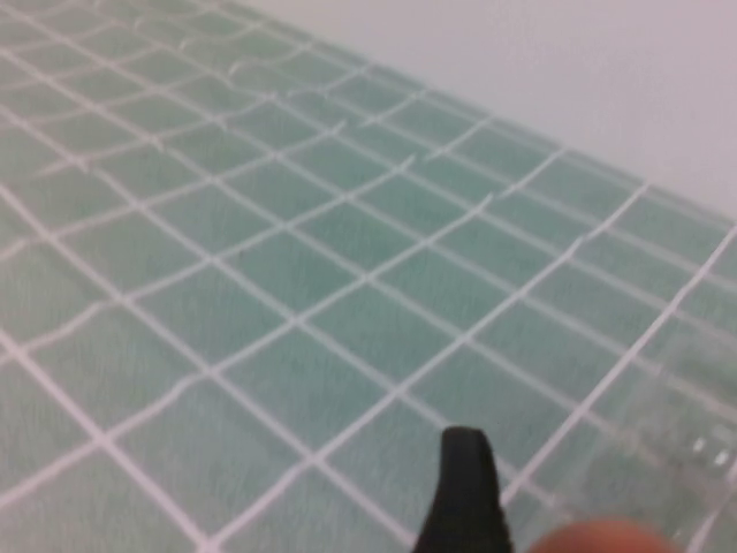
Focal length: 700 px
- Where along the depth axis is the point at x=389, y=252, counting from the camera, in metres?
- 0.294 metres
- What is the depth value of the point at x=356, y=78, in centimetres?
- 43.1 centimetres
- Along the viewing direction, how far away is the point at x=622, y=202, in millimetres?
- 351 millimetres
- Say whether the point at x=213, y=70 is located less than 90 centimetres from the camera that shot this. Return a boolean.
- true
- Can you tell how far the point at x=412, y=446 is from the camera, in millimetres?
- 216 millimetres
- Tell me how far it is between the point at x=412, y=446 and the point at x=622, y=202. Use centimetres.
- 20.0 centimetres
